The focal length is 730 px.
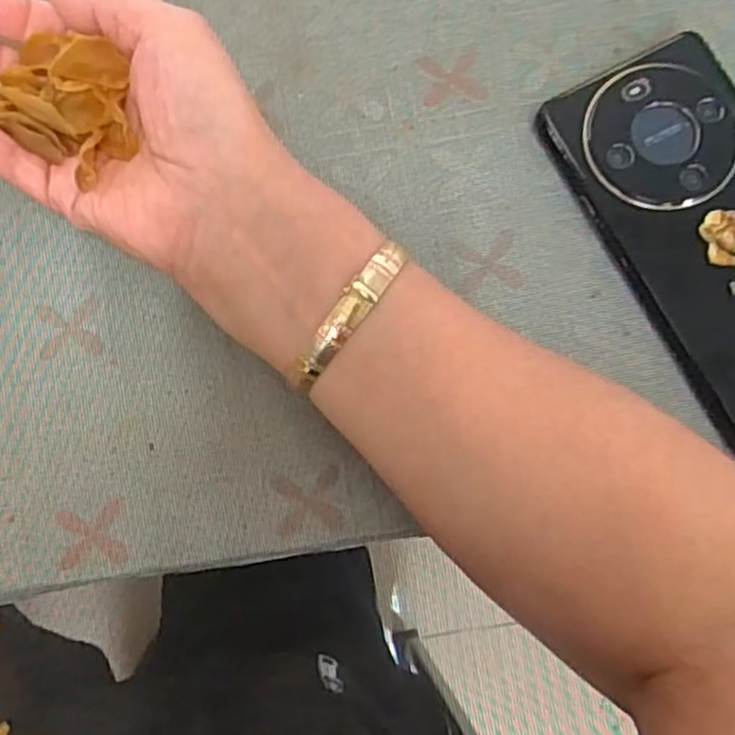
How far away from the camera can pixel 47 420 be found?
28.4cm

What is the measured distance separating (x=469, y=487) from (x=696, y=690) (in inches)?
3.61

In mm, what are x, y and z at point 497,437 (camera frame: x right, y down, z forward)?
(40, 23, 236)

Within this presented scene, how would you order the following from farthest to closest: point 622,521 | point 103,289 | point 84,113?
1. point 103,289
2. point 84,113
3. point 622,521

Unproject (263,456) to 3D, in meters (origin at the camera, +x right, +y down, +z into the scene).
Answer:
(-0.043, 0.036, 0.287)

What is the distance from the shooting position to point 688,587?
232 mm

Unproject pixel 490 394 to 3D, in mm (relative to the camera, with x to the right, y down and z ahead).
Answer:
(38, 9, 237)

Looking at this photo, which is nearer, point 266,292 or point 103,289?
point 266,292

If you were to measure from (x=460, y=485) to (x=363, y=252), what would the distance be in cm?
8.3

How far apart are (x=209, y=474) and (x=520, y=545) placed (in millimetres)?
121

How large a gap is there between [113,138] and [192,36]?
2.15 inches

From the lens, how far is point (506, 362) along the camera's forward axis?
246 millimetres

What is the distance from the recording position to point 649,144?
1.010ft

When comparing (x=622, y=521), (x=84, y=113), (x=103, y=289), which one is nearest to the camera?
(x=622, y=521)

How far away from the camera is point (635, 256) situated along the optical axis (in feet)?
1.005

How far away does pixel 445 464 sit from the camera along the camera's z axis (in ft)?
0.798

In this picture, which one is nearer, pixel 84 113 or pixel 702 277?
pixel 84 113

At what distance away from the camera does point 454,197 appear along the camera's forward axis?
31.4 cm

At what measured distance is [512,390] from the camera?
0.239 m

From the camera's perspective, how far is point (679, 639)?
23.6cm

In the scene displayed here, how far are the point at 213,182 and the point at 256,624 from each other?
0.286 meters

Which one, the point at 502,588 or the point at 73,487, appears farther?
the point at 73,487

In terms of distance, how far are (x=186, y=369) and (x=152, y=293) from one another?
0.035 meters
